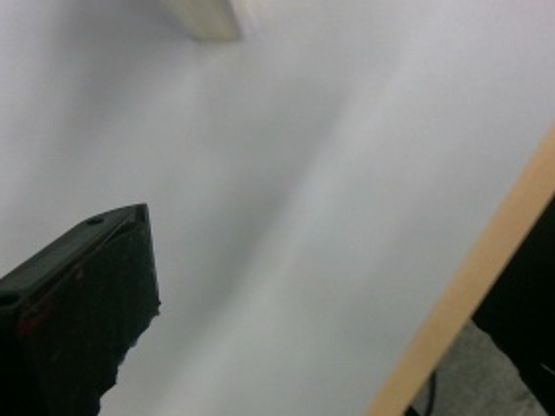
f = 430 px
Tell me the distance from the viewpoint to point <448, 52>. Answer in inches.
7.8 in

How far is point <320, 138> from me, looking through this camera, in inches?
8.2 in

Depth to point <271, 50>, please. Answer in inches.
7.8 in

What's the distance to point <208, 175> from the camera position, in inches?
8.3 in

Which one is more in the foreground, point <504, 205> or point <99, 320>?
point <99, 320>

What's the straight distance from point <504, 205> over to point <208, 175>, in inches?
6.1 in

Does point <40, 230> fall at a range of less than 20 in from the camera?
yes

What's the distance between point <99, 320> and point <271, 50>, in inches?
6.2 in

